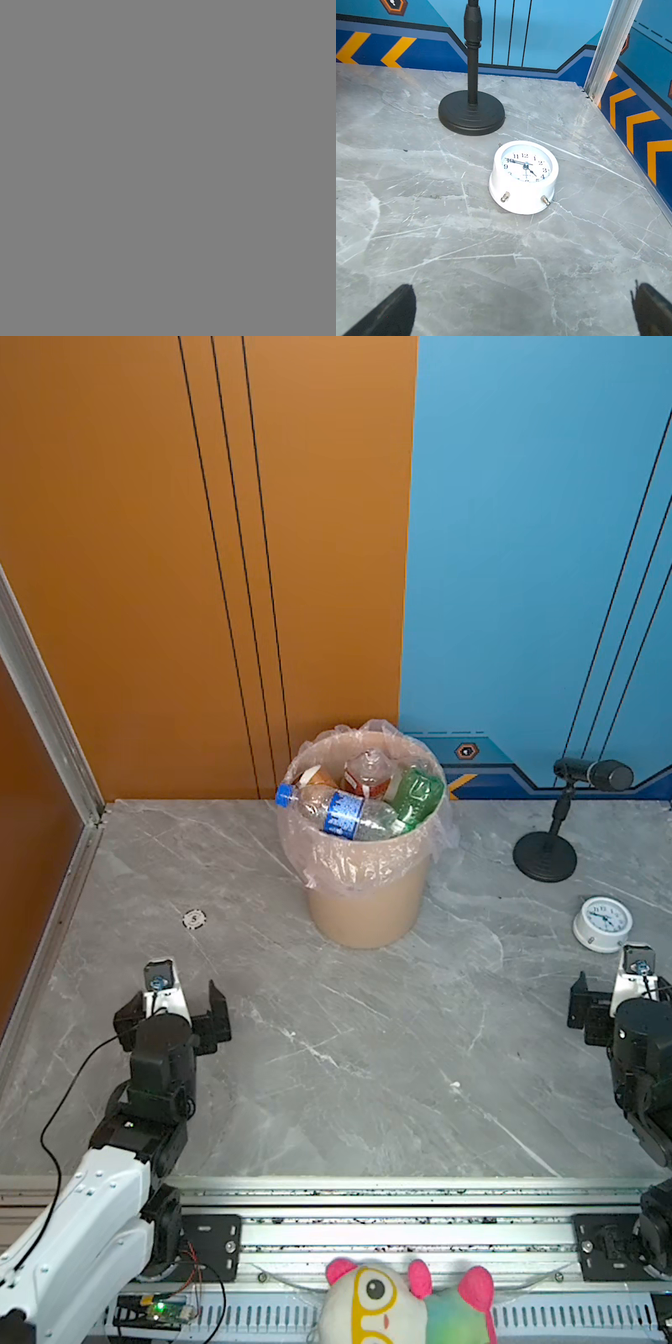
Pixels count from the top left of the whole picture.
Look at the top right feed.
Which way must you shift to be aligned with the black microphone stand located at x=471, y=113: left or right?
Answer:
Measured against the claw, the black microphone stand located at x=471, y=113 lies left.
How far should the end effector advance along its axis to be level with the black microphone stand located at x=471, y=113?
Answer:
The remaining forward travel before the fingers are even with the black microphone stand located at x=471, y=113 is 0.308 meters.
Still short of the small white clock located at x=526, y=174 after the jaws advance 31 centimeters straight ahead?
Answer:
no
